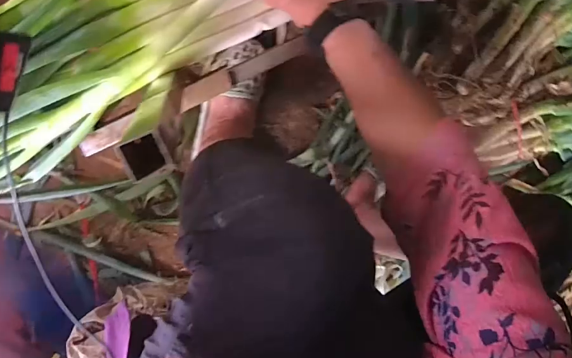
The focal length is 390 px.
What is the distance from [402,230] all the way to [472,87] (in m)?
0.44

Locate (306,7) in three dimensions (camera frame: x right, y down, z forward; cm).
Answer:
(2.7, -16.8, 36.6)

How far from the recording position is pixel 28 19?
29.3 centimetres

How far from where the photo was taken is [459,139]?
29.3 cm

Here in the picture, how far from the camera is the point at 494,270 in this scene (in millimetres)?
249

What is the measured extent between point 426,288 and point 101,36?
377 millimetres

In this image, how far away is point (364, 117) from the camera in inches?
13.34

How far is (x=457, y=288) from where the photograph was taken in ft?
0.85

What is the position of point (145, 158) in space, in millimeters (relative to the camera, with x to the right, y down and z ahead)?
(-240, -33, 639)

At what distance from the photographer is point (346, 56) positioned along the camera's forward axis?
13.12 inches

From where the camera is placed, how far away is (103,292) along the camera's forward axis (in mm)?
731

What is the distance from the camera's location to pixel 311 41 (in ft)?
1.16

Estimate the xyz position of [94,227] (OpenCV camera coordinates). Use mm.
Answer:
(-346, 101, 660)

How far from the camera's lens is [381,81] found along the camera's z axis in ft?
1.06
